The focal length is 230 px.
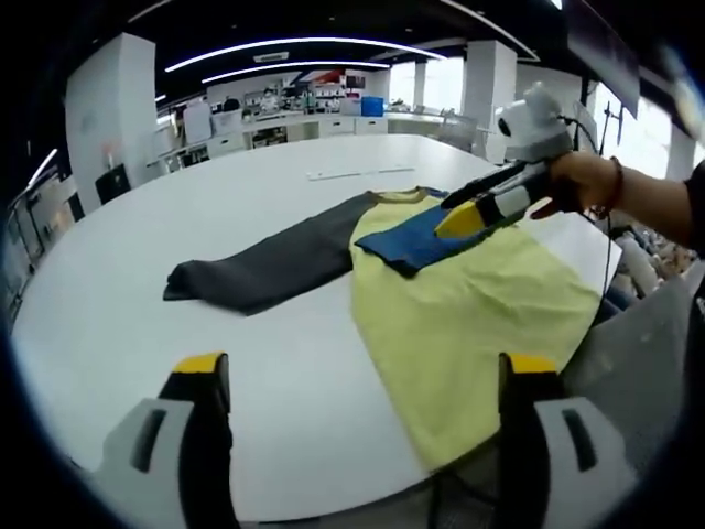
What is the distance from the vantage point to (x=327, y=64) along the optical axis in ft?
14.883

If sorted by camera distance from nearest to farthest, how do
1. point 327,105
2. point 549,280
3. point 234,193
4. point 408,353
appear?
point 408,353, point 549,280, point 234,193, point 327,105

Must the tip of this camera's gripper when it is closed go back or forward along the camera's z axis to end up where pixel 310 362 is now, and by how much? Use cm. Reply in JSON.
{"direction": "forward", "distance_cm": 6.5}

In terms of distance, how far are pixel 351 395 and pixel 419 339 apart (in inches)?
3.26

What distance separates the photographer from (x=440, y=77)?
3.955 meters

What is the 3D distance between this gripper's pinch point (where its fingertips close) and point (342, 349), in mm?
85

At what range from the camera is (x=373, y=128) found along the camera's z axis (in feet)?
7.639

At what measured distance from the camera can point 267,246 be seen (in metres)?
0.320

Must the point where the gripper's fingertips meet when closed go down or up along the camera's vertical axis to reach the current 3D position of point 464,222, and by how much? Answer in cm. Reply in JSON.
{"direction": "up", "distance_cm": 8.8}

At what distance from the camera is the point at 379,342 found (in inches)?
8.18

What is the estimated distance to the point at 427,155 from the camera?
0.781 meters

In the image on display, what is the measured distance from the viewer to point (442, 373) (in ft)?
0.590

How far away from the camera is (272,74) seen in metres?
4.230

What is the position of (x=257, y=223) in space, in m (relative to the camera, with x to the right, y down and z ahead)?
(-0.185, -0.064, 0.378)

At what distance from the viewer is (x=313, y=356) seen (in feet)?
0.636

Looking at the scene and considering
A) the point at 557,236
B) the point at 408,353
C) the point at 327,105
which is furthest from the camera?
the point at 327,105

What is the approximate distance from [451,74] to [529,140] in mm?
5618

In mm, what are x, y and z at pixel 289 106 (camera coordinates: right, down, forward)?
(-1771, -3727, 4570)

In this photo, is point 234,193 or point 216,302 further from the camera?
point 234,193

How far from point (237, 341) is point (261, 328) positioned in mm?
29

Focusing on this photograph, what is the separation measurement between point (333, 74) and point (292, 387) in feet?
22.568

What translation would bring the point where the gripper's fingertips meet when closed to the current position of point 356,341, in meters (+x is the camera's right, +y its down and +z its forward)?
(-0.003, 0.026, 0.084)

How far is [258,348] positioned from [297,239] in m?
0.179

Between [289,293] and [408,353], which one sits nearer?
[408,353]

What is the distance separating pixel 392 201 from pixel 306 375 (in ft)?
1.159

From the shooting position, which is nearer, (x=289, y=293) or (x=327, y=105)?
(x=289, y=293)

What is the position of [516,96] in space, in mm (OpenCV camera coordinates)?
(3118, -3293, 3020)
